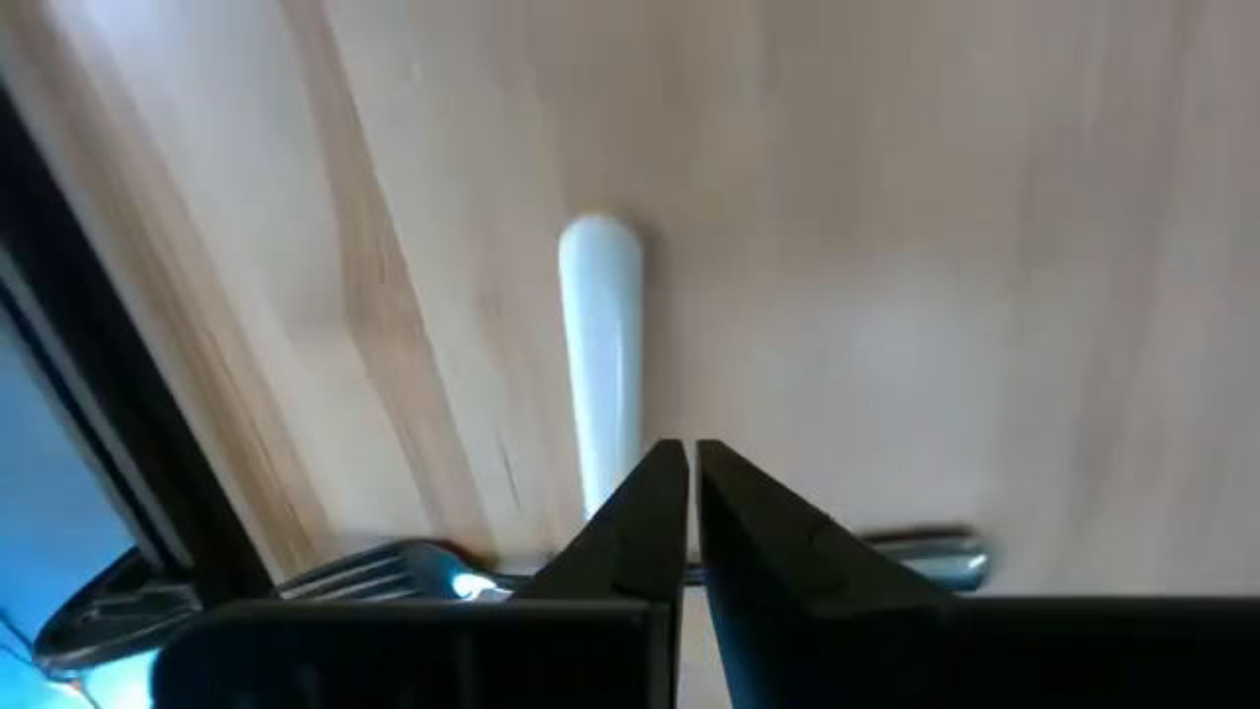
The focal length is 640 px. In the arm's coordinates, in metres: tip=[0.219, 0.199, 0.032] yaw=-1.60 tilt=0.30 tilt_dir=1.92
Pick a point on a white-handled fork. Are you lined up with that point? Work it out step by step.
White-handled fork: at (599, 337)
Where the gripper would land: (727, 372)
Error right in the picture: about -0.028 m
Error up in the picture: about 0.008 m
Picture right, in the arm's axes = (cos(yaw), sin(yaw)) = (cos(-1.60), sin(-1.60)) = (-0.029, -1.000)
Picture up, in the arm's axes = (-sin(yaw), cos(yaw)) = (1.000, -0.029)
Move = error right * picture right + error up * picture up = -0.028 * (-0.029, -1.000) + 0.008 * (1.000, -0.029) = (0.009, 0.028) m
Goal = tip + move = (0.219, 0.199) + (0.009, 0.028) = (0.228, 0.227) m
Length of the move = sqrt(0.009^2 + 0.028^2) = 0.029 m
Lined up (within 0.02 m)? 0.029 >= 0.02, so no
